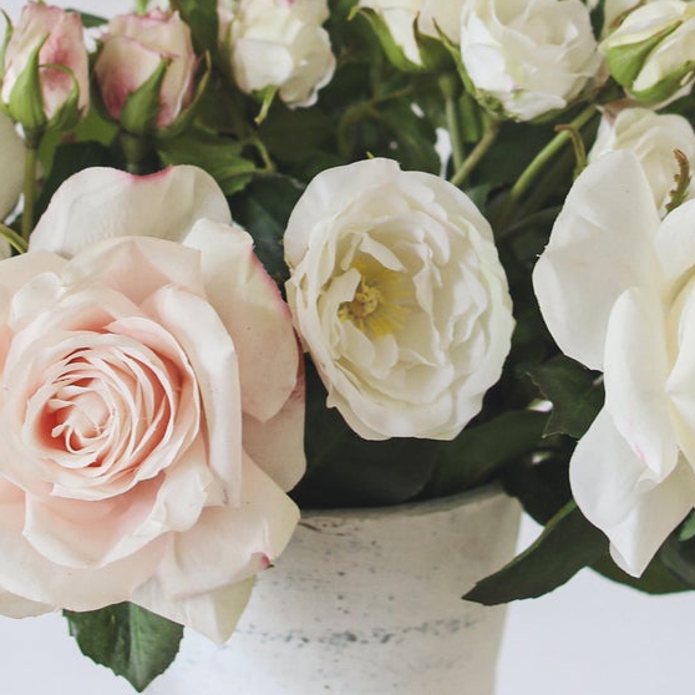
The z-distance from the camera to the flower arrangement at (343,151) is 91.1 cm.
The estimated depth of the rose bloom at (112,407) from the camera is 78.0 cm.
